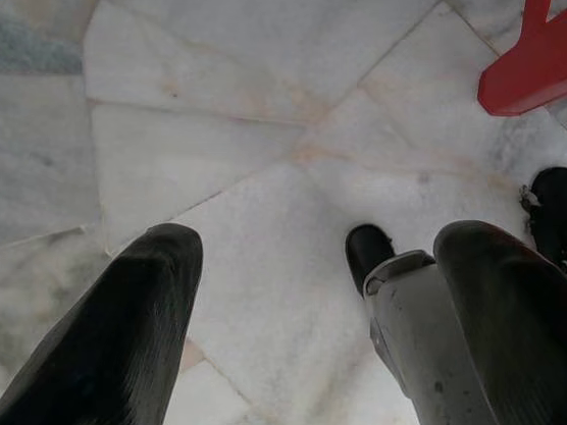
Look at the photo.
**Question:** I want to know how far the marble floor @ (252, 127) is from the camera.
**Answer:** 637 mm

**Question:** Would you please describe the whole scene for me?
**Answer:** The camera looks down at a pale marble floor with irregular joints, with two dark gripper fingers reaching in from the bottom. A grey piece with a rounded black end stands near the right finger. A red object is partly visible in the top right corner, and another black object sits at the right edge.

**Question:** What's the distance to pixel (130, 231) from the camera position?
**Answer:** 665 mm

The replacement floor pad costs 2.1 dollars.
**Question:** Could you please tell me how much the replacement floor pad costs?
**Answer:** The replacement floor pad costs 2.1 dollars.

**Question:** Depth estimate for pixel (169, 183), please.
**Answer:** 654 mm

**Question:** Depth of pixel (521, 47) from the viewer?
**Answer:** 504 mm

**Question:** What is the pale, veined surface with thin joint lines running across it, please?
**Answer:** A marble floor

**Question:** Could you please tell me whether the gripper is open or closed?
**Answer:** It is open.

